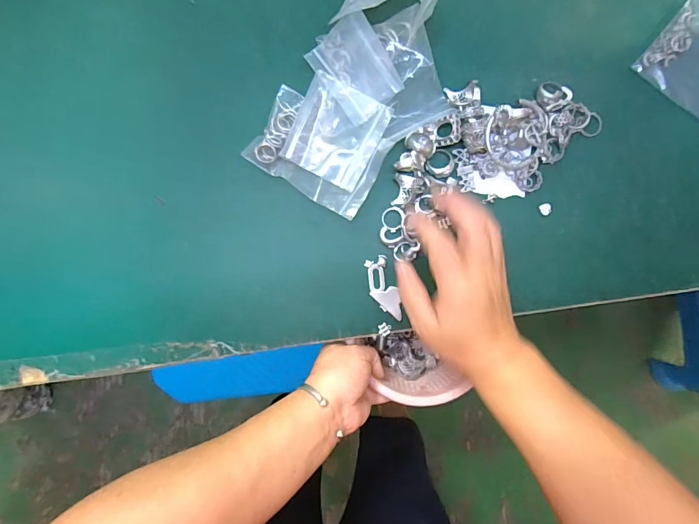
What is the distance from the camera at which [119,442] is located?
114.7 centimetres

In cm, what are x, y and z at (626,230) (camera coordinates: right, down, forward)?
(24.9, -2.8, 36.6)

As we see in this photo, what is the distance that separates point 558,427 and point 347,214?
222 mm

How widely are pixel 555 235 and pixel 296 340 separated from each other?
10.10 inches

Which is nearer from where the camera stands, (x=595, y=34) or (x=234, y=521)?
(x=234, y=521)

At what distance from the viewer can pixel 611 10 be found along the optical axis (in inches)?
14.46

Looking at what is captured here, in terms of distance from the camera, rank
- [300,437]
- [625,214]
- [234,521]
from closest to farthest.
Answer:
[234,521] < [300,437] < [625,214]

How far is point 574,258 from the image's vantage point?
0.370m

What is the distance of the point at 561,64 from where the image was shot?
37.0cm

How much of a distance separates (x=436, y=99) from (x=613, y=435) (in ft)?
0.968

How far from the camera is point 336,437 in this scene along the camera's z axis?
0.337m

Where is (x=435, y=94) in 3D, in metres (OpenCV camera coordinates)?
(0.077, -0.151, 0.368)

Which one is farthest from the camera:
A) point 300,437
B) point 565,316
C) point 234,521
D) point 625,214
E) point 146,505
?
point 565,316

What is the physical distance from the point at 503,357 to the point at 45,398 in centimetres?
126.7

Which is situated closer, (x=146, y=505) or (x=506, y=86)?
(x=146, y=505)

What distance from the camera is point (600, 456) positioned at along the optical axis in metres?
0.256

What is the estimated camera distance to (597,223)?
368 millimetres

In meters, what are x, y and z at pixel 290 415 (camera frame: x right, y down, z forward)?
(-0.046, 0.120, 0.319)

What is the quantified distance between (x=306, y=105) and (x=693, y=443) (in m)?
1.335

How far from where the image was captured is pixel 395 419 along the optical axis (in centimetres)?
86.2

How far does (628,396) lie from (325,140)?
3.518 ft

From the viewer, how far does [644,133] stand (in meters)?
0.368
